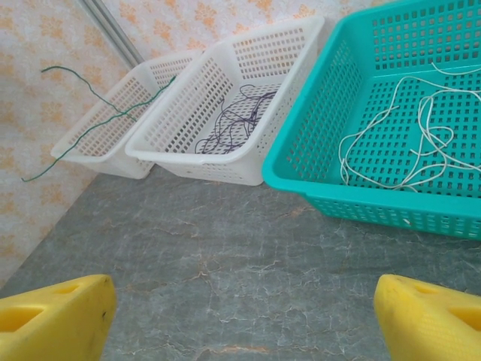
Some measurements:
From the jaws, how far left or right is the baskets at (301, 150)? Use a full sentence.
In the left-right direction, the baskets at (301, 150) is displaced from the claw by 0.068m to the right.

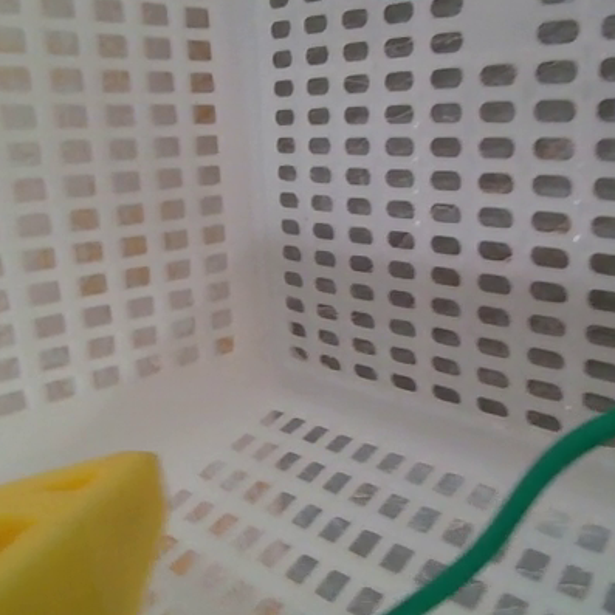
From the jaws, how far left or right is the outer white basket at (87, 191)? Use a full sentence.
In the left-right direction, the outer white basket at (87, 191) is displaced from the claw by 0.095m to the left.

